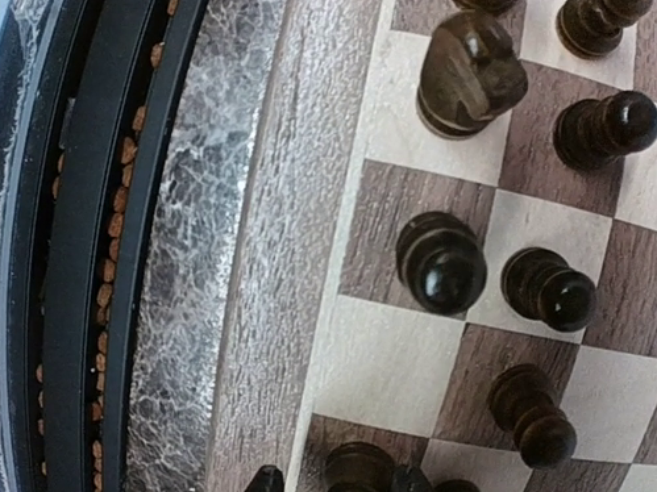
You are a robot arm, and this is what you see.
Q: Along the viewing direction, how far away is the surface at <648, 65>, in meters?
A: around 0.084 meters
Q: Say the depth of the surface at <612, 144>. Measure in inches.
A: around 2.7 inches
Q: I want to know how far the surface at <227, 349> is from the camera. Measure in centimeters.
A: around 10.6 centimeters
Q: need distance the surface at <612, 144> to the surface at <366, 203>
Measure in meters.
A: around 0.052 meters
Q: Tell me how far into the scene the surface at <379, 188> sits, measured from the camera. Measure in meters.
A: around 0.097 meters
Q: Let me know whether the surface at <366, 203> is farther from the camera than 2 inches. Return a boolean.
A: true
